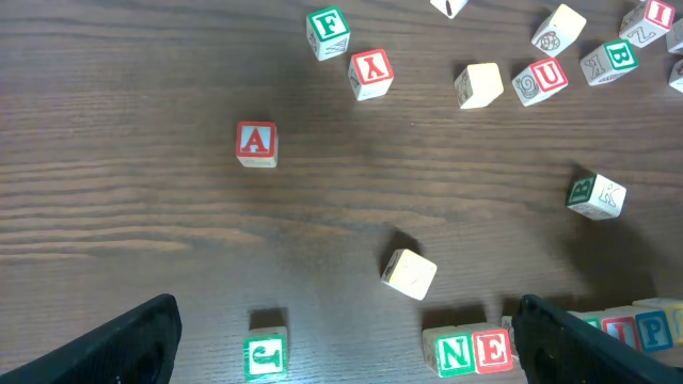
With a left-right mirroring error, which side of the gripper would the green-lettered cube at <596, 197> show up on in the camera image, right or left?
left

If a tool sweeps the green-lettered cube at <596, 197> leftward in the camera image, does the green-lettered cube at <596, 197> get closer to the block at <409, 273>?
yes

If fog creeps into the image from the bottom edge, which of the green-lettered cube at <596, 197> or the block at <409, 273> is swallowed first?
the block

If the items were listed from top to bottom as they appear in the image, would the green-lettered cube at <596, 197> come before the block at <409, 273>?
yes

